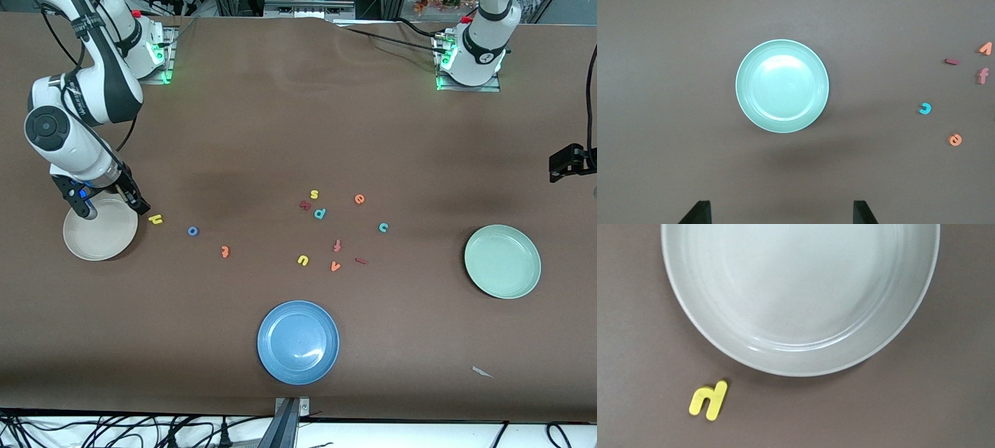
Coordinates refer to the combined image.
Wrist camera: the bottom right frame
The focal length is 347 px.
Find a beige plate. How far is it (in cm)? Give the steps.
Pixel: (800, 254)
Edges: (665, 266), (934, 266)
Span in the image = 934 − 665 = 269 px
Physical span ≈ 19.4 cm
Depth = focal length × physical span ÷ span in the image = 347 × 19.4 ÷ 269 = 25.0 cm
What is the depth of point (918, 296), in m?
0.26
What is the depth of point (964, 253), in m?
0.28
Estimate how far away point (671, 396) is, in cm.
28.1
